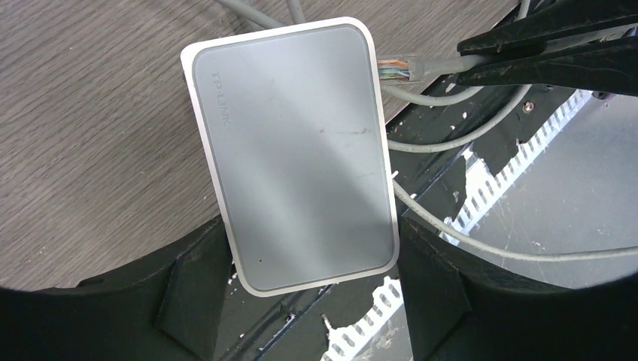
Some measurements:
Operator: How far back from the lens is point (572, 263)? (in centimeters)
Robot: 36.5 cm
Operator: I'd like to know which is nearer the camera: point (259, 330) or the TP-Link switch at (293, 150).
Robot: the TP-Link switch at (293, 150)
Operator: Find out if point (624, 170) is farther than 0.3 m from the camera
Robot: yes
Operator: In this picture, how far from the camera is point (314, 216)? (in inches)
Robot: 5.1 in
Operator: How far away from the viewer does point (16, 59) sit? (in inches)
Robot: 6.5 in
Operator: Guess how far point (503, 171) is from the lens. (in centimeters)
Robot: 30.5 cm
